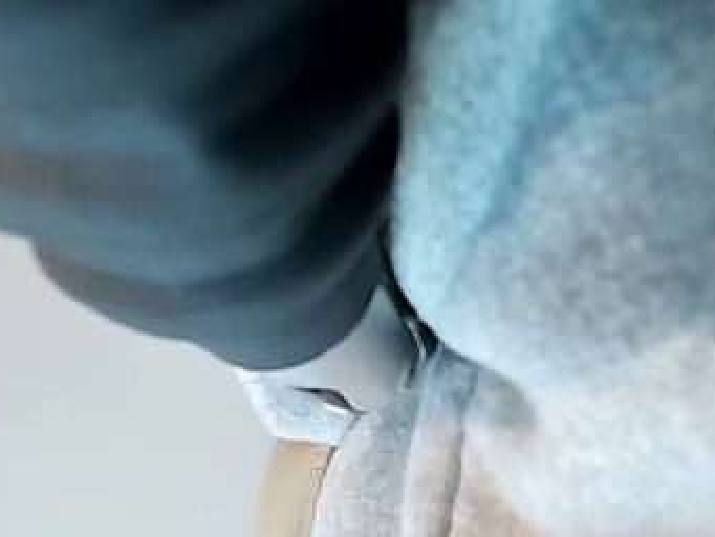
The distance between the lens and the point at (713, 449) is 69 mm.
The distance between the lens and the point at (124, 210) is 62 mm.
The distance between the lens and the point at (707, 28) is 66 mm.
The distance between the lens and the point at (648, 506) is 73 mm.
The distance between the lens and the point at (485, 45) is 71 mm.
